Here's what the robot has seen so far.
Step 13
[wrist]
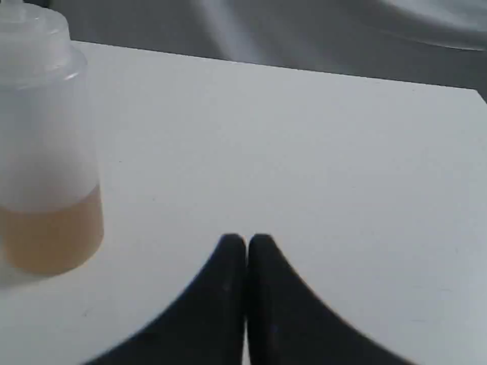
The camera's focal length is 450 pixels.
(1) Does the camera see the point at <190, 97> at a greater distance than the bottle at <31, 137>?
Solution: yes
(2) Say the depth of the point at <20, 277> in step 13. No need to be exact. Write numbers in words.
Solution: twelve inches
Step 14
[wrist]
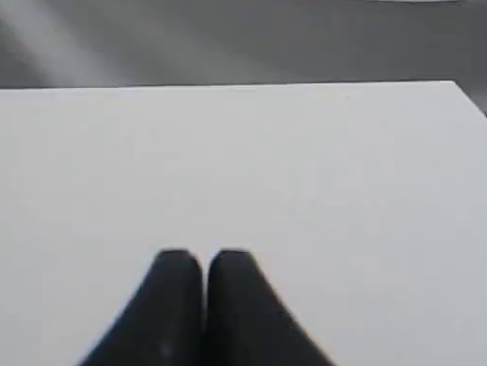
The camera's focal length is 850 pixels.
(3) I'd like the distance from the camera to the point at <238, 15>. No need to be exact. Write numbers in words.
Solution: thirty-nine inches
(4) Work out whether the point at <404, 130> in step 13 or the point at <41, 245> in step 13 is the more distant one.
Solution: the point at <404, 130> in step 13
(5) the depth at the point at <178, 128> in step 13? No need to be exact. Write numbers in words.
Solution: nineteen inches
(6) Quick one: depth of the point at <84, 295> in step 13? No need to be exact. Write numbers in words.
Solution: twelve inches
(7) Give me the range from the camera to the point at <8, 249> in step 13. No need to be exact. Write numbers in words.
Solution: twelve inches
